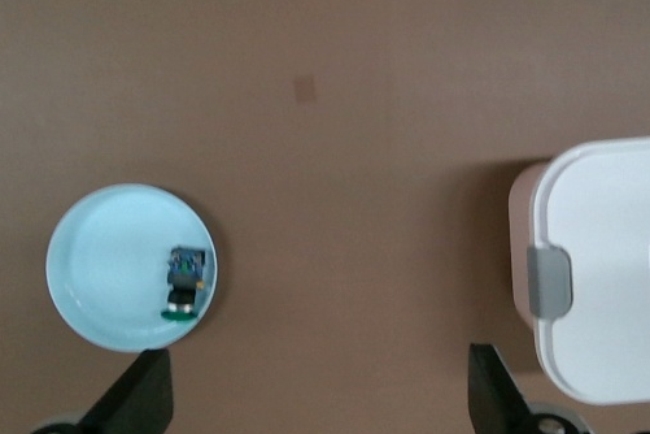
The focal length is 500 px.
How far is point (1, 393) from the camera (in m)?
0.564
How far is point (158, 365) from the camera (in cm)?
14.1
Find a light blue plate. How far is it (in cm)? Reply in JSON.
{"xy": [109, 248], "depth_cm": 56.5}
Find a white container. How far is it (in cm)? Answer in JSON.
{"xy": [640, 272], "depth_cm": 45.4}
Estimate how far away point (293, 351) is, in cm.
58.5
